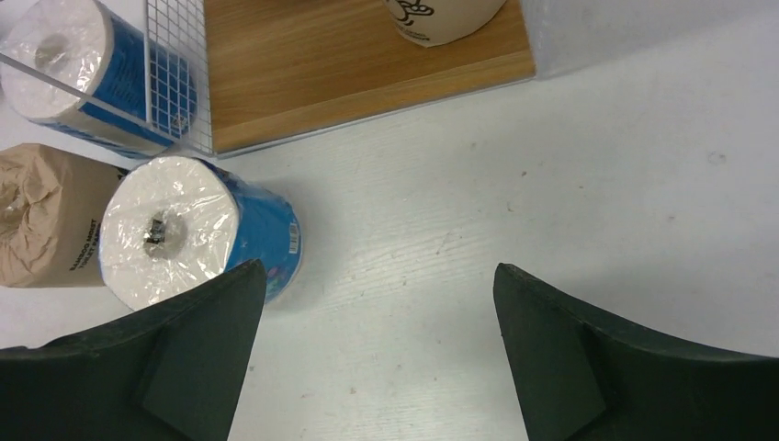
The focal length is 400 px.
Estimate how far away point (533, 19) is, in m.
0.325
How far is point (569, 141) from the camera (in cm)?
30.7
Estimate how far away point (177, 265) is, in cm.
25.6
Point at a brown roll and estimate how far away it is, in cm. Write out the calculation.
Location: (58, 186)
Endpoints: (62, 152), (62, 286)
Apparent size = 286 − 152 = 134 px
Actual size ≈ 9.9 cm
Distance = focal length × actual size ÷ apparent size = 400 × 9.9 ÷ 134 = 29.6 cm
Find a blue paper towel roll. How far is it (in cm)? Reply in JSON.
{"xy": [72, 40], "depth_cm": 31.0}
